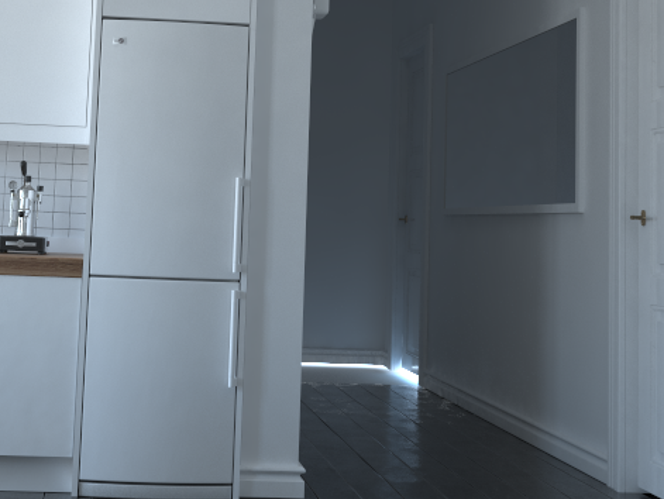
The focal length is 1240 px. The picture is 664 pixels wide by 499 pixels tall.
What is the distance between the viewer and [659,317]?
206 inches

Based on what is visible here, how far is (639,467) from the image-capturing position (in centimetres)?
541

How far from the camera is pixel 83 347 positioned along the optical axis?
4699 millimetres

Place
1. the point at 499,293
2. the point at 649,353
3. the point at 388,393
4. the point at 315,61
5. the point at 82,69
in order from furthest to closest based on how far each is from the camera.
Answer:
the point at 315,61, the point at 388,393, the point at 499,293, the point at 649,353, the point at 82,69

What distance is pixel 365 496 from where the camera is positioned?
503cm

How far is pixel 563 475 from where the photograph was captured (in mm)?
5705

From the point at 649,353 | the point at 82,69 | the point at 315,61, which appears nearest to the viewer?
the point at 82,69

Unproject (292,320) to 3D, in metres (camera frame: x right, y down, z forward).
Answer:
(-0.16, 0.27, 4.91)

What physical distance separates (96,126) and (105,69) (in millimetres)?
246

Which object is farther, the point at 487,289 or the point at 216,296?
the point at 487,289

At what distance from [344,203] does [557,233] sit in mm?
3774

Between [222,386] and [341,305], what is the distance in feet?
16.7

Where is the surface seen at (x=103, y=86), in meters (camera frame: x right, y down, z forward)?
(-0.87, -0.62, 4.68)

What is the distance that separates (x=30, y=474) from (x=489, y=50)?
12.4ft

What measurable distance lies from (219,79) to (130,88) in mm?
346

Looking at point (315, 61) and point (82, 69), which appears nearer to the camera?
point (82, 69)

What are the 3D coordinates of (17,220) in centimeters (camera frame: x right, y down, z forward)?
(-129, -11, 504)

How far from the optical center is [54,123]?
497cm

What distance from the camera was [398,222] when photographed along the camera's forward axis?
376 inches

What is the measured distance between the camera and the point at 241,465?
4869 millimetres

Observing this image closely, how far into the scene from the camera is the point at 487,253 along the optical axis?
24.0ft

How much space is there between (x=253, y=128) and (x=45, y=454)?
146 centimetres

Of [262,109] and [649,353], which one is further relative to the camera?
[649,353]
